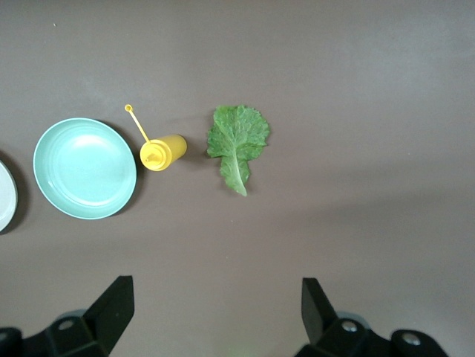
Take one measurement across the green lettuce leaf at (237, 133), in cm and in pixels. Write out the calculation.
Actual size ~ 14.9 cm
Endpoints: (224, 181), (246, 106)
Size in the image = sqrt((246 - 224)**2 + (181 - 106)**2) = 78 px
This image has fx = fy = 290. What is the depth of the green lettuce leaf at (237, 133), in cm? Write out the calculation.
Depth = focal length * actual size / size in the image = 290 * 14.9 / 78 = 55.4 cm
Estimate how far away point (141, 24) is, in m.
0.522
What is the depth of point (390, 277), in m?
0.626
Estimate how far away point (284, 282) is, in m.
0.628
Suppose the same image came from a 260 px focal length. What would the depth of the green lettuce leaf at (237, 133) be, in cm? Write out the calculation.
Depth = focal length * actual size / size in the image = 260 * 14.9 / 78 = 49.7 cm
